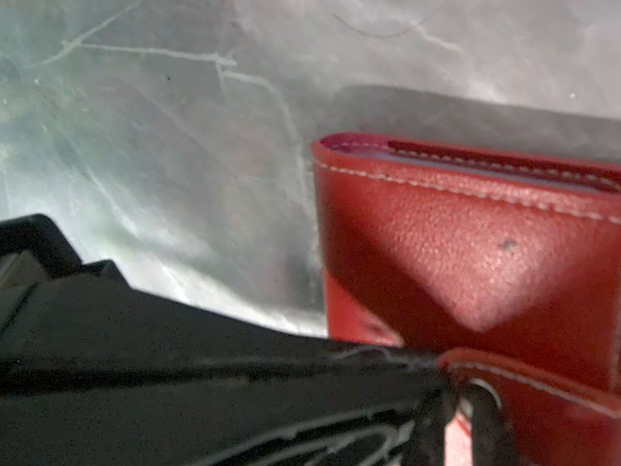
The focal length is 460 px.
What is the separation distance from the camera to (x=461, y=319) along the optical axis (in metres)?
0.092

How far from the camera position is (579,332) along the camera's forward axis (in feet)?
0.251

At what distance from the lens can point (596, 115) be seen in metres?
0.074

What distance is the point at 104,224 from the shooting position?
0.226 m

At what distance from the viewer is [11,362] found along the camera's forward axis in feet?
0.344

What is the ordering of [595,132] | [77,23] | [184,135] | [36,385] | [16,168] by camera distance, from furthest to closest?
[16,168]
[77,23]
[184,135]
[36,385]
[595,132]

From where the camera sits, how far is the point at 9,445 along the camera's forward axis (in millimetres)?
96

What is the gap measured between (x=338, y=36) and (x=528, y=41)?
0.047 m

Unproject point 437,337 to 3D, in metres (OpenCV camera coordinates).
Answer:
(0.027, 0.020, 0.098)

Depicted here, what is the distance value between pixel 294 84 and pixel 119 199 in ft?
0.364

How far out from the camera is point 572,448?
0.268ft

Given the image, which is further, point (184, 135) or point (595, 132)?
point (184, 135)

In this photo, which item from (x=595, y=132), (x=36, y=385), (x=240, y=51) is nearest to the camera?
(x=595, y=132)

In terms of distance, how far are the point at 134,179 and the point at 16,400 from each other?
107 millimetres

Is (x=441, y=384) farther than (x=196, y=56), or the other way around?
(x=196, y=56)

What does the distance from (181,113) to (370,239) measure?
89 mm

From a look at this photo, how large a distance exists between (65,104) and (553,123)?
19.5 cm

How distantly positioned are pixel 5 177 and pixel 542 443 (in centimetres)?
28.1

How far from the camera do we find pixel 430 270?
0.308 ft

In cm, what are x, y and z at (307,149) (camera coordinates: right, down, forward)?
(0.0, -2.1, 12.9)

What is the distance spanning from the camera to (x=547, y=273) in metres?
0.077

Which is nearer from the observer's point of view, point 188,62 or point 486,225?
point 486,225

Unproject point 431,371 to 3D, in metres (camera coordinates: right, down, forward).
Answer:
(0.024, 0.025, 0.093)
